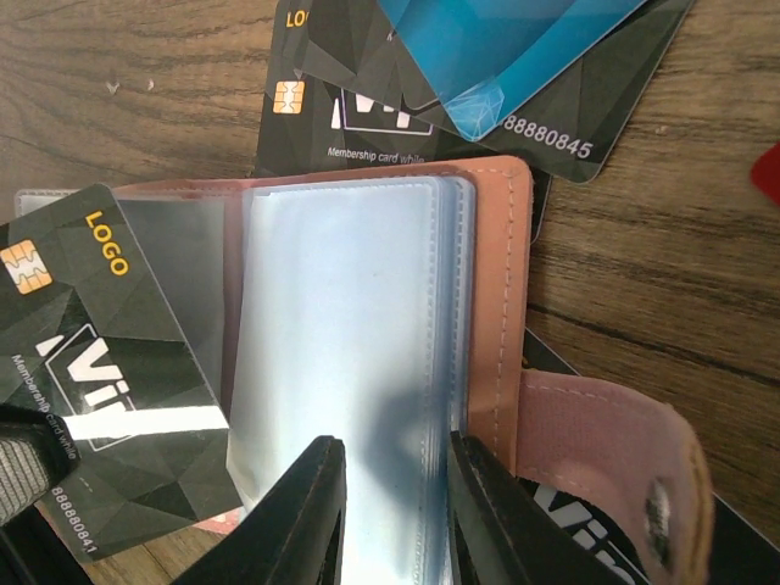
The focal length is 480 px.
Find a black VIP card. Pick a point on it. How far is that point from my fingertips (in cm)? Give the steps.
Where the fingertips would meet: pixel (395, 464), depth ≈ 9.5 cm
Black VIP card: pixel (95, 354), depth ≈ 11.4 cm
Forward = object depth - fingertip depth = 11.4 - 9.5 = 1.9 cm
Right of the fingertips ≈ -7.2 cm
Down from the fingertips ≈ -2.0 cm
Distance = sqrt(forward^2 + right^2 + down^2) = sqrt(1.9^2 + (-7.2)^2 + (-2.0)^2) = 7.7 cm
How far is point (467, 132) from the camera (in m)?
0.096
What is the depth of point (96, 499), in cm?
12.0
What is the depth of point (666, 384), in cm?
8.0
